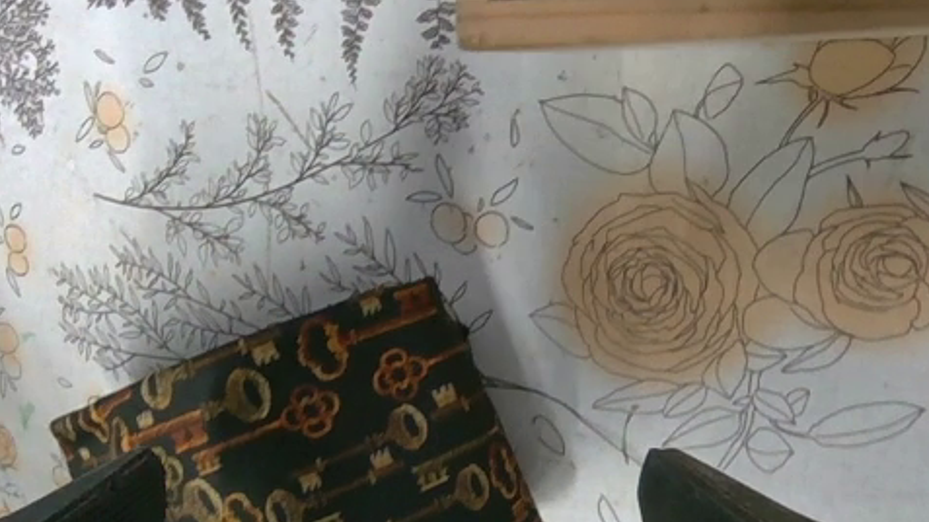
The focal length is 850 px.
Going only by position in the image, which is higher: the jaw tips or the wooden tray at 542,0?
The wooden tray at 542,0 is higher in the image.
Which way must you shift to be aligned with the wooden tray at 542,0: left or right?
Right, that's it.
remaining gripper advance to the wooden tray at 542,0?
Around 3.7 centimeters forward.
